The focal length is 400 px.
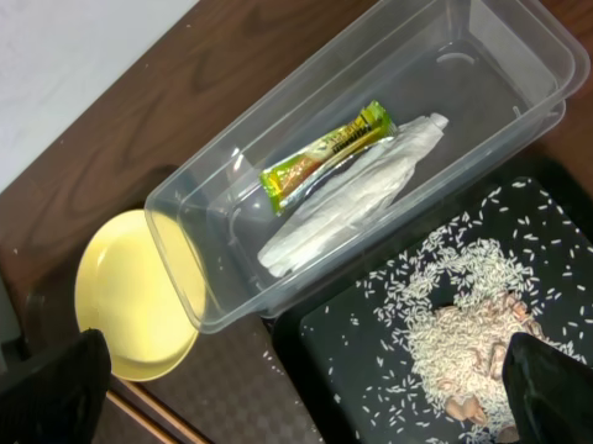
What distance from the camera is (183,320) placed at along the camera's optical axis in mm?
433

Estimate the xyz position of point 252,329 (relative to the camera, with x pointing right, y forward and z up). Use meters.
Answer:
(-0.044, 0.402, -0.108)

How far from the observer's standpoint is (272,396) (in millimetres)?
387

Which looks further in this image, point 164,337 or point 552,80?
point 164,337

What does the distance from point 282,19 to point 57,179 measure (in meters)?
0.362

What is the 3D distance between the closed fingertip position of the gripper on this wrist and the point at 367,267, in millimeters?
275

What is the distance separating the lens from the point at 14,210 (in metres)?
0.567

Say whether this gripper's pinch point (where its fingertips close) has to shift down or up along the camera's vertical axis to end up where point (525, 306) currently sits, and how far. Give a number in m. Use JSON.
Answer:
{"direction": "down", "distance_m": 0.032}

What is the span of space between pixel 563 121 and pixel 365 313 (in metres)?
0.227

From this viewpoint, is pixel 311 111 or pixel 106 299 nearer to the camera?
pixel 311 111

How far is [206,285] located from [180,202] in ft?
0.264

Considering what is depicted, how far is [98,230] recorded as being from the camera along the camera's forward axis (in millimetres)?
499

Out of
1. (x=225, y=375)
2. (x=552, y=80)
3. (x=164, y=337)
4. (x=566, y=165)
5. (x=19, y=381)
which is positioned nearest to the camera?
(x=19, y=381)

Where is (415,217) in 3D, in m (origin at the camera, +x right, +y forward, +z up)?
(0.104, 0.349, 0.004)

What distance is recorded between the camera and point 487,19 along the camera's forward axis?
0.314 meters

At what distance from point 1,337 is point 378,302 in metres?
0.482

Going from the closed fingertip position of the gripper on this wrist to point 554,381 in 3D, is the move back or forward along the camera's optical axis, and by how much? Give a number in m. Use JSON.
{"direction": "back", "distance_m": 0.018}

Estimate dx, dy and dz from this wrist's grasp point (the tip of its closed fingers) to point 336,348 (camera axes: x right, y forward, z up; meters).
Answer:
(0.036, 0.272, -0.082)

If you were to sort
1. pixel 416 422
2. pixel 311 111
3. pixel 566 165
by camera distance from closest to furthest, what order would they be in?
pixel 566 165, pixel 416 422, pixel 311 111

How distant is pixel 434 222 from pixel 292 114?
6.12 inches

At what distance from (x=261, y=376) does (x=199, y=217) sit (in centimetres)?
16.7

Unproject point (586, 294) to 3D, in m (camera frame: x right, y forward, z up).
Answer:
(0.218, 0.296, -0.054)

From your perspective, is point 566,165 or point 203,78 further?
point 203,78

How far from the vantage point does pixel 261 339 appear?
398mm

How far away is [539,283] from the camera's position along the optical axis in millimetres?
309

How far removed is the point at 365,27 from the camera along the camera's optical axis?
29.1 centimetres

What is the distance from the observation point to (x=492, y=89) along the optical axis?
33.1cm
